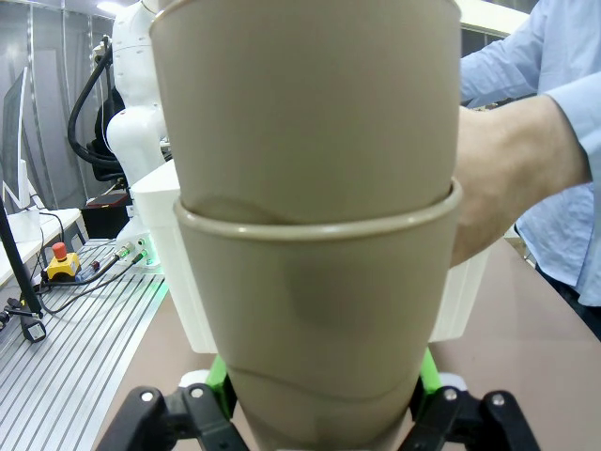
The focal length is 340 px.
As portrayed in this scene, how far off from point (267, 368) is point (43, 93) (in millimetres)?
4080

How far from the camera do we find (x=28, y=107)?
2.453 metres

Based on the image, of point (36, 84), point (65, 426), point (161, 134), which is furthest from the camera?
point (36, 84)

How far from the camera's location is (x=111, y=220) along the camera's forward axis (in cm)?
191.9

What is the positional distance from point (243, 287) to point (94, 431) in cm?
52.2

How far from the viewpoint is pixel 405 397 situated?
95mm

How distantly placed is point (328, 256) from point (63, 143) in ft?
14.180

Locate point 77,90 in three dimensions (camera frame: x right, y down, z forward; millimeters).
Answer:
(-2808, -1805, 3321)

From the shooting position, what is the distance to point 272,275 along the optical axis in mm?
65

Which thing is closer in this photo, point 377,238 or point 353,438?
point 377,238

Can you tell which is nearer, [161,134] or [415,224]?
[415,224]

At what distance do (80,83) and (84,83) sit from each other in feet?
0.335

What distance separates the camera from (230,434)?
78 millimetres

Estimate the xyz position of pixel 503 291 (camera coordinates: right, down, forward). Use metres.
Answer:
(0.297, 0.084, 0.432)

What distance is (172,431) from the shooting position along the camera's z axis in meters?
0.087

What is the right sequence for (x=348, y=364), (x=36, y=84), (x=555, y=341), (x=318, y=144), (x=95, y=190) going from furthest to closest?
1. (x=95, y=190)
2. (x=36, y=84)
3. (x=555, y=341)
4. (x=348, y=364)
5. (x=318, y=144)

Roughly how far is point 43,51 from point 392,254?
4194mm

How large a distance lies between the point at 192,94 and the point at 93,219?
2347 mm

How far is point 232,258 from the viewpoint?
0.066 meters

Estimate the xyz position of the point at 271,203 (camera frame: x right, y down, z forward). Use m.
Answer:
(-0.005, -0.006, 0.060)

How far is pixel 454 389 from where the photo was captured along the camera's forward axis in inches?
3.67

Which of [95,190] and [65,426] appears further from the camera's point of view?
[95,190]

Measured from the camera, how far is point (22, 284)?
461mm
